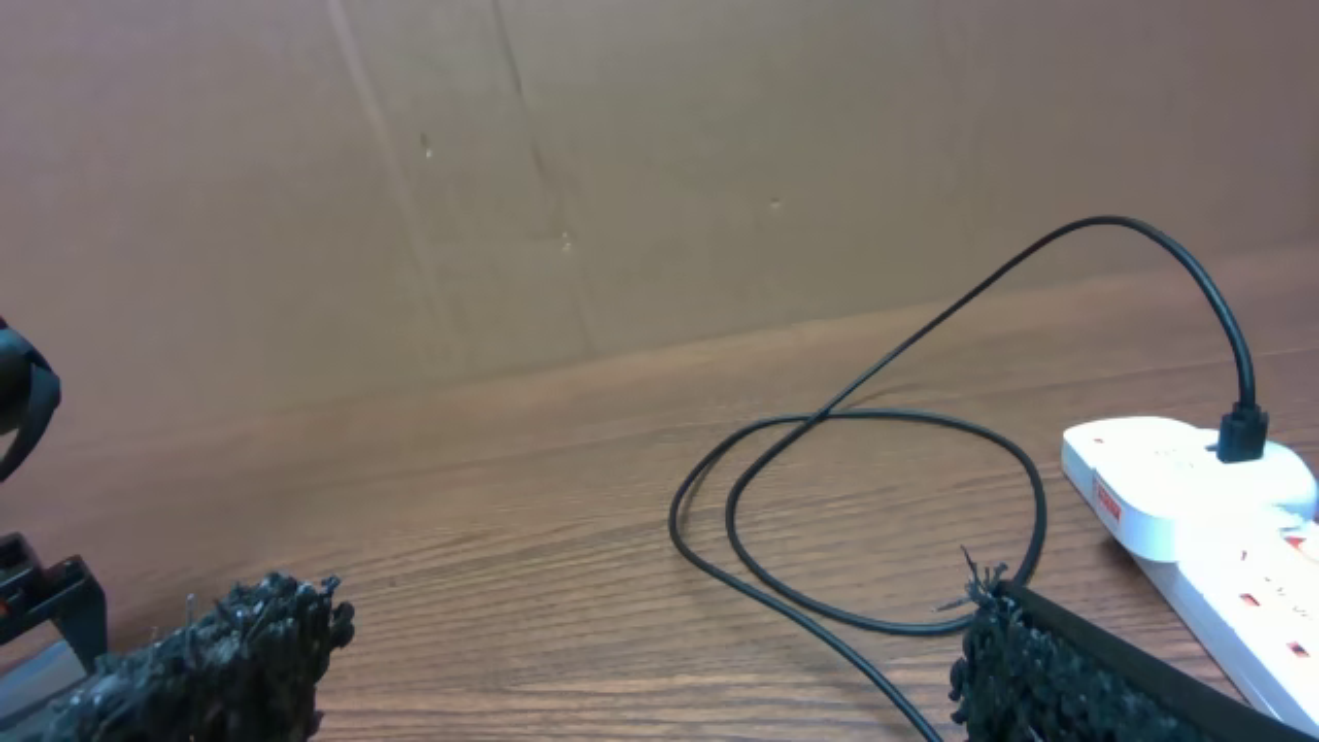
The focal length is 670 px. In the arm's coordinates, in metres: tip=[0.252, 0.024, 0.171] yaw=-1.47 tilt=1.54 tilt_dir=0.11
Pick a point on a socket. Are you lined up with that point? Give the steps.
Socket: pixel (1196, 485)
Where the gripper would land if lowered straight down: below the picture
Gap right in the picture ≈ 0.190 m
Gap up in the picture ≈ 0.145 m
Picture right, in the arm's axes = (cos(yaw), sin(yaw)) = (cos(-1.47), sin(-1.47)) = (0.101, -0.995)
Picture up, in the arm's axes = (-sin(yaw), cos(yaw)) = (0.995, 0.101)
Move = gap right * picture right + gap up * picture up = 0.190 * (0.101, -0.995) + 0.145 * (0.995, 0.101) = (0.163, -0.174) m
Goal = tip + move = (0.252, 0.024) + (0.163, -0.174) = (0.415, -0.150) m
Length of the move = sqrt(0.163^2 + (-0.174)^2) = 0.238 m
Lined up (within 0.02 m)? 0.238 >= 0.02, so no
